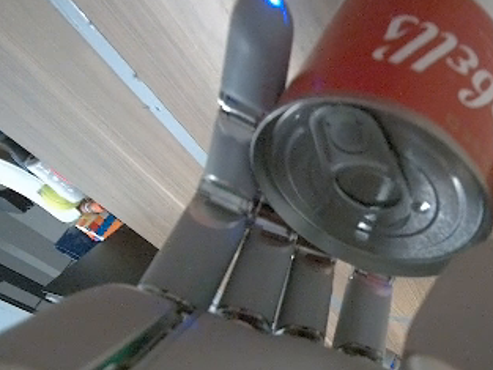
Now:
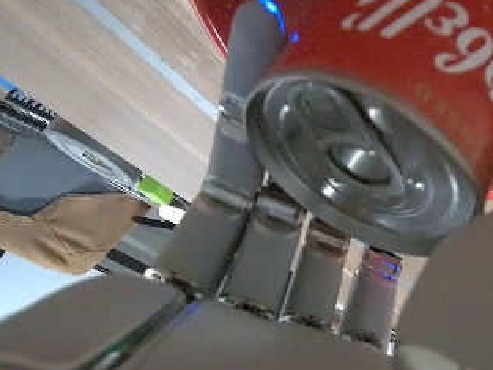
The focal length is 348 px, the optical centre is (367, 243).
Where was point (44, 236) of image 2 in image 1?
out of view
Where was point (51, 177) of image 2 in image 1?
out of view
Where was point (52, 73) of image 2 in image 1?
out of view
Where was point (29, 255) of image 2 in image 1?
out of view
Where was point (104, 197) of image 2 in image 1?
out of view
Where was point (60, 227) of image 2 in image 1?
out of view
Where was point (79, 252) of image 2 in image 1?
out of view
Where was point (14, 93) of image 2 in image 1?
out of view
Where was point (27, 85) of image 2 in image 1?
out of view
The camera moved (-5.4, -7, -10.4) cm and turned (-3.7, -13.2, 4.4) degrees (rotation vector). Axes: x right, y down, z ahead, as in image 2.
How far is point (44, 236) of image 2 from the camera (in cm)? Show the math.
Same point in image 1: out of view, so can't triangulate
Estimated depth ≈ 126.5 cm
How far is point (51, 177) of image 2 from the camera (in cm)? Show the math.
Same point in image 1: out of view, so can't triangulate
Estimated depth ≈ 120.3 cm
